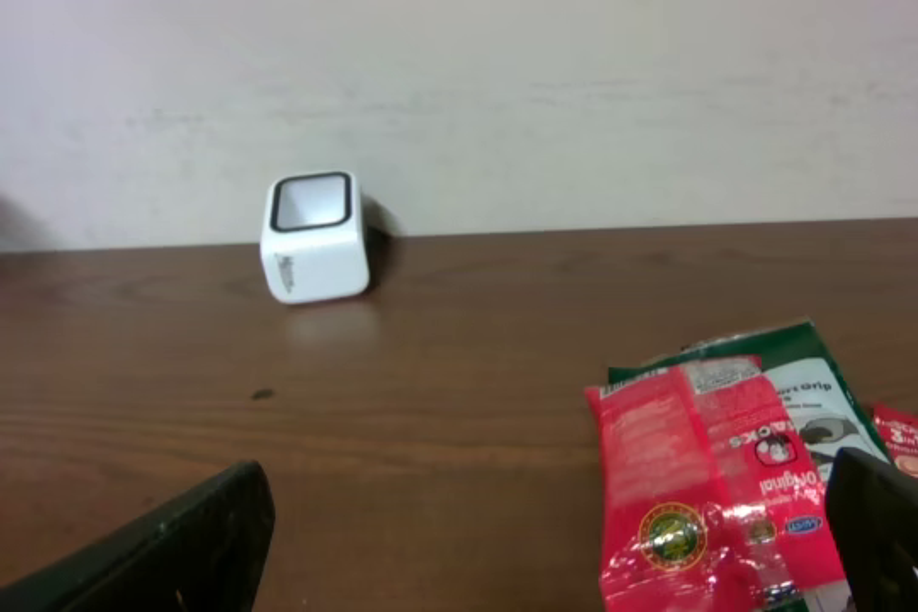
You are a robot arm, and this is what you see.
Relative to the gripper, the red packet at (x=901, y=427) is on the right.
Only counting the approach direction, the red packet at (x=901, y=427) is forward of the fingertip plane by 7.5 inches.
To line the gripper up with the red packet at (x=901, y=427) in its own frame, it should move 8.3 inches right and 5.0 inches down.
